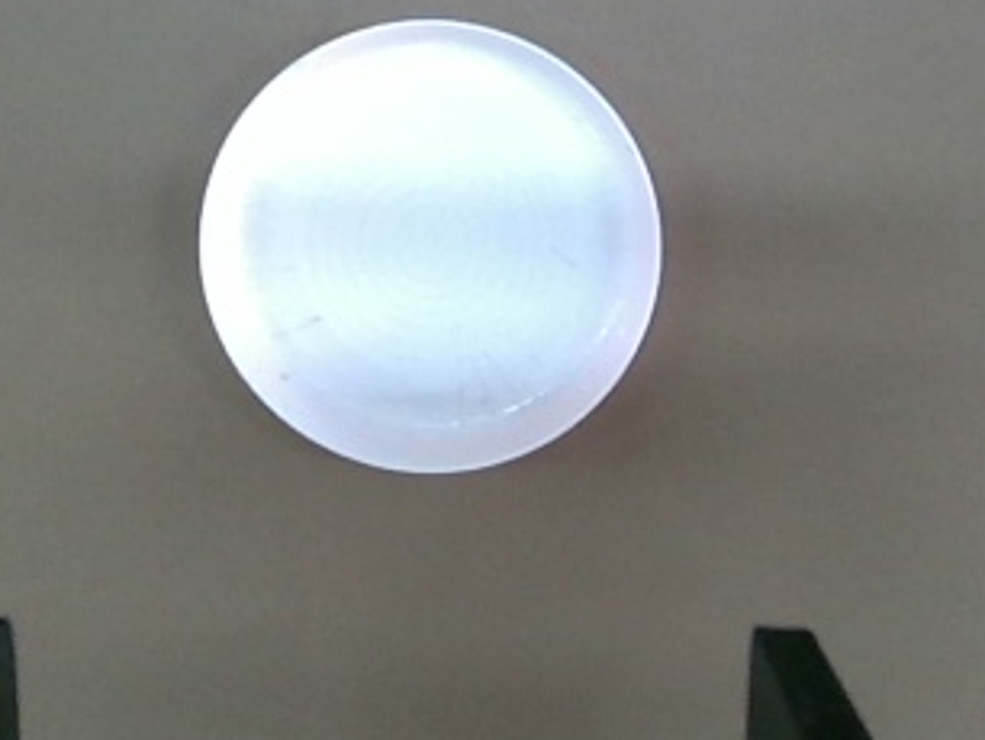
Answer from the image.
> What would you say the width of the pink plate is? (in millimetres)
approx. 188 millimetres
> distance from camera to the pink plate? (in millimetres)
approx. 518 millimetres
